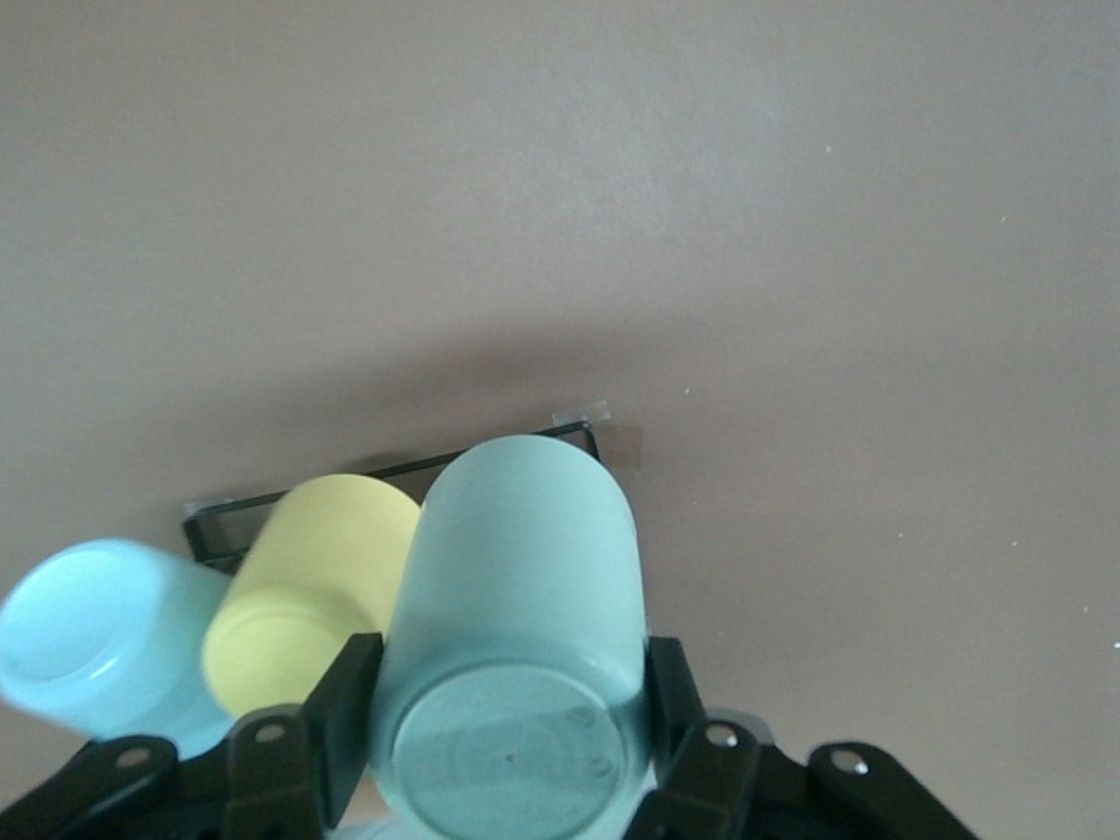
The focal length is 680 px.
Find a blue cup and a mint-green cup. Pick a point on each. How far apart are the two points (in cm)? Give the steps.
Blue cup: at (102, 625), depth ≈ 22.7 cm
Mint-green cup: at (511, 718), depth ≈ 12.6 cm
Gap in the image plane ≈ 14.7 cm
Depth gap = 22.7 - 12.6 = 10.1 cm
Straight-line distance = √(gap in the image plane² + depth gap²) = √(14.7² + 10.1²) = 17.8 cm
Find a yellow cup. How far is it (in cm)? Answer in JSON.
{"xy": [317, 581], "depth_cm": 22.8}
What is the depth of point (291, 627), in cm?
22.0
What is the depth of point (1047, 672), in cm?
40.6
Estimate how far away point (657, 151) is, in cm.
32.8
